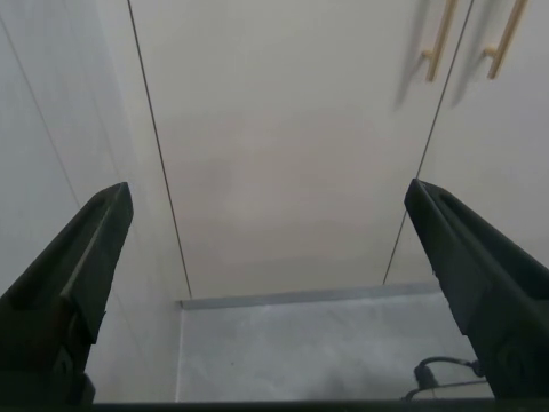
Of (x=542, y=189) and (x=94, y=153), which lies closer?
(x=94, y=153)

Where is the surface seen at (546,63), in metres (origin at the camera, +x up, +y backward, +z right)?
(0.190, -0.525, 0.360)

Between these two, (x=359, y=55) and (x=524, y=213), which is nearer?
(x=359, y=55)

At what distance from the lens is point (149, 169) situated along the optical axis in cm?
53.2

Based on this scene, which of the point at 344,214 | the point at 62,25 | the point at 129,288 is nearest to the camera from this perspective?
the point at 62,25

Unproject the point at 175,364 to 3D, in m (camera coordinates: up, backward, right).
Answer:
(-0.307, -0.702, -0.192)

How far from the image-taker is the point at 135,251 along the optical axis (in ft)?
1.610

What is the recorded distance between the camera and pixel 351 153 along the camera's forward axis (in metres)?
0.574

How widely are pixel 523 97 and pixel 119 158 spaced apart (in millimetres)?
554

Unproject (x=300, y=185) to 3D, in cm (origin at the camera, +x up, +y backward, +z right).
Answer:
(3.2, -59.7, 3.9)

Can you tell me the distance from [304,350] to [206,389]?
21.5 cm

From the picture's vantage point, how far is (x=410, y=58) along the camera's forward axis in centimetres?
49.3

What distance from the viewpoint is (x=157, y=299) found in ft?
1.962

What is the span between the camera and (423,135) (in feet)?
1.878

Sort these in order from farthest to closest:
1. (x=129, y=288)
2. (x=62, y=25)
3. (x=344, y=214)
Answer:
1. (x=344, y=214)
2. (x=129, y=288)
3. (x=62, y=25)

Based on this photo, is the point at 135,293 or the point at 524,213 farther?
the point at 524,213

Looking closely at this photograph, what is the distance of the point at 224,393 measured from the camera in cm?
71.3

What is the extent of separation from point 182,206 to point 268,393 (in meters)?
0.415

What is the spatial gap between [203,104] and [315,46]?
158 millimetres

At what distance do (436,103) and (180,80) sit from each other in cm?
35.3

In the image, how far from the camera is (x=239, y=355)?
2.505 feet

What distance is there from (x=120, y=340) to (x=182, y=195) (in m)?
0.235

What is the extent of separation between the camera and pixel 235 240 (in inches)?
25.78
